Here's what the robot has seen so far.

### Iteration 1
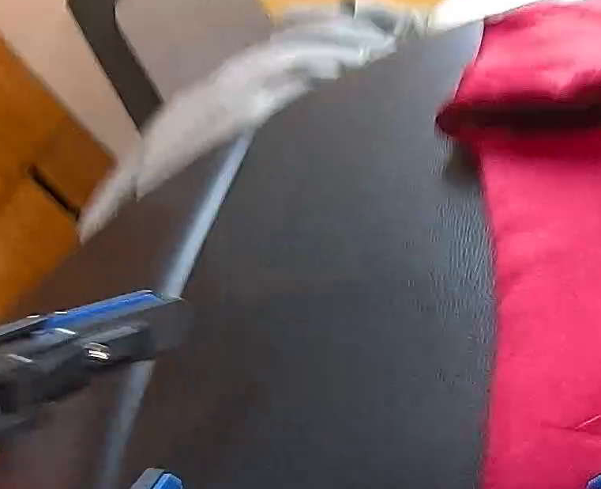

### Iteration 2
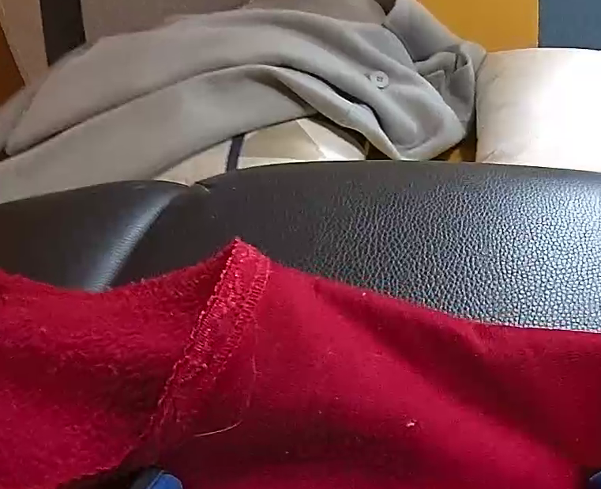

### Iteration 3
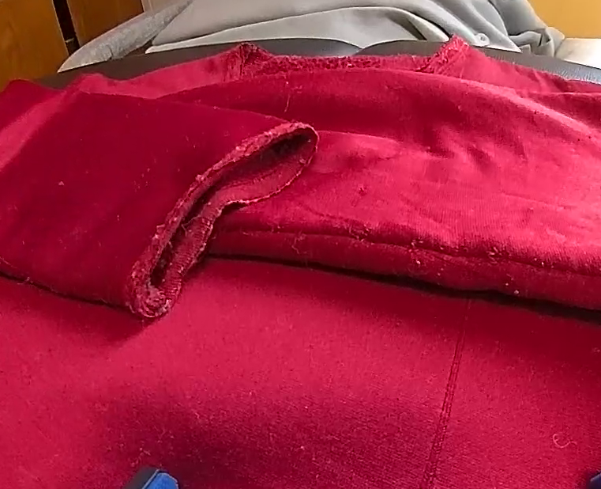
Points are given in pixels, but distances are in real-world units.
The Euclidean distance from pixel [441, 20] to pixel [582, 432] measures 2 feet.
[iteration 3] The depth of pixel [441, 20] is 2 feet.
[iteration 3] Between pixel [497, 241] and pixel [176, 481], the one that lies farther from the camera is pixel [497, 241].
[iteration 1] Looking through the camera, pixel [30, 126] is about 5 feet away.
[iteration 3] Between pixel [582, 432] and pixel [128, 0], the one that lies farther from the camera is pixel [128, 0].
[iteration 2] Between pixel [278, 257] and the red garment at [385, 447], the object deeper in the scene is pixel [278, 257].
